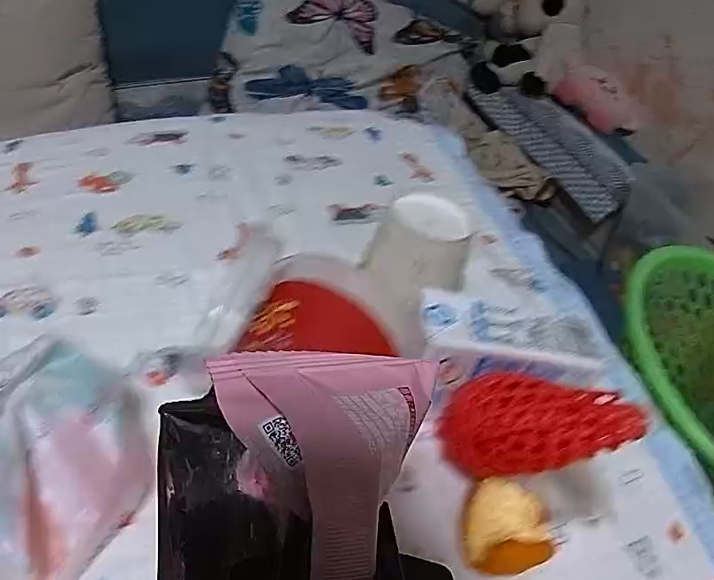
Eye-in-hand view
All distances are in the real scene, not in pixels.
Report the point-to-point distance between pixel (132, 360) and pixel (379, 82).
Answer: Approximately 103.4 centimetres.
does the camera sit more than 70 centimetres from pixel (132, 360)
Write 1 for yes and 0 for no.
Answer: 0
Depth to pixel (411, 531), please.
Answer: Approximately 25.1 centimetres.
What's the camera depth reading for pixel (107, 395)?
Answer: Approximately 23.0 centimetres.
What's the camera's distance to pixel (440, 11)?
Answer: Approximately 129.4 centimetres.
How far back from the lens is pixel (685, 6)?
Answer: Approximately 96.6 centimetres.
